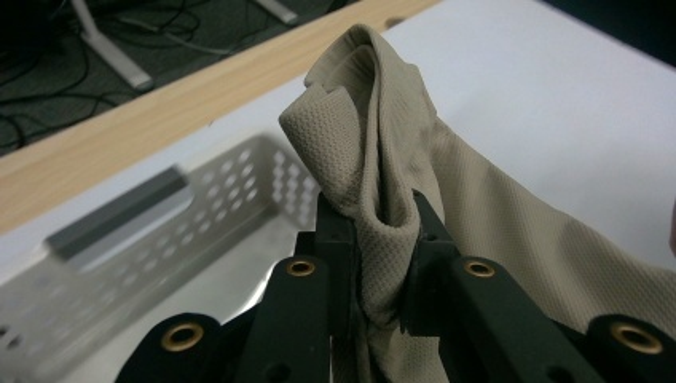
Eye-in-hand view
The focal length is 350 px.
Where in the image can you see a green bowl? No green bowl visible.
